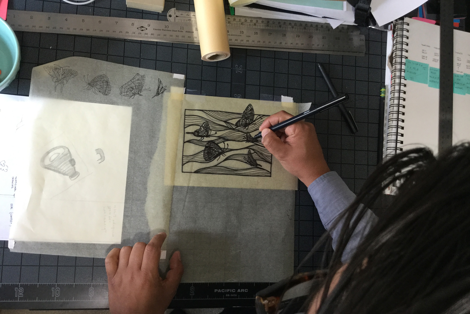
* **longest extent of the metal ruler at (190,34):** 0.55 meters
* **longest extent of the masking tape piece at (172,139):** 0.13 meters
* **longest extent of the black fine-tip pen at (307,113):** 0.14 meters
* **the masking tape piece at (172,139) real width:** 0.02 meters
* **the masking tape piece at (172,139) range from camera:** 0.52 meters
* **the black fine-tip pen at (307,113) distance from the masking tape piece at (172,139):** 0.20 meters
